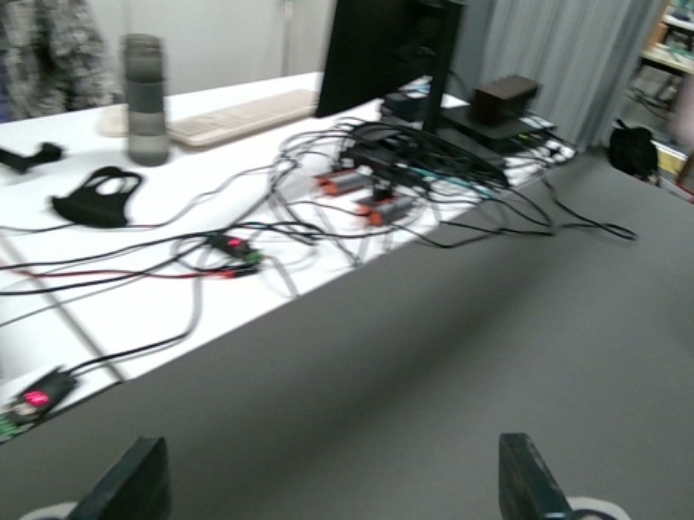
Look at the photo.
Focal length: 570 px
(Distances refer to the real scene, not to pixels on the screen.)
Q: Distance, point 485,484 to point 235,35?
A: Close to 238.1 cm.
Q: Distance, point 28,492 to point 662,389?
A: Close to 72.8 cm.
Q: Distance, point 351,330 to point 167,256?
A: Close to 29.0 cm.
